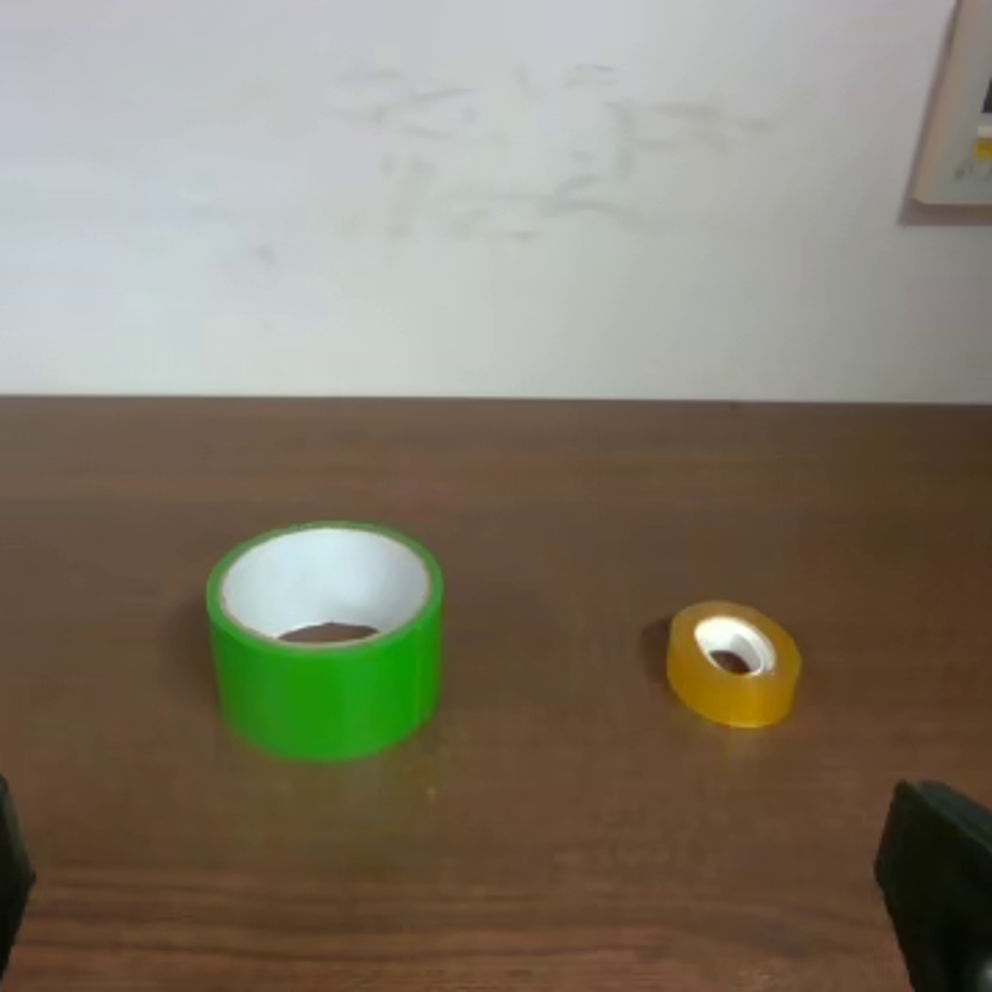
Report the vector from the camera to the small yellow tape roll as three numbers in millimeters, with axes x forward, y left, z up.
Answer:
(379, -117, -73)
